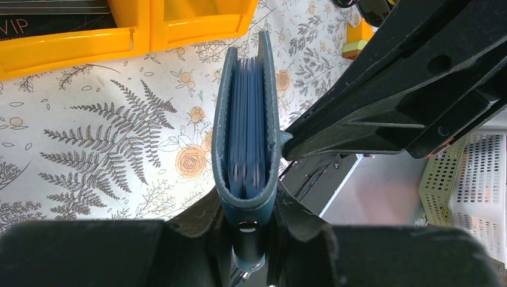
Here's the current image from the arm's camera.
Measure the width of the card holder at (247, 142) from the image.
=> 2.0 centimetres
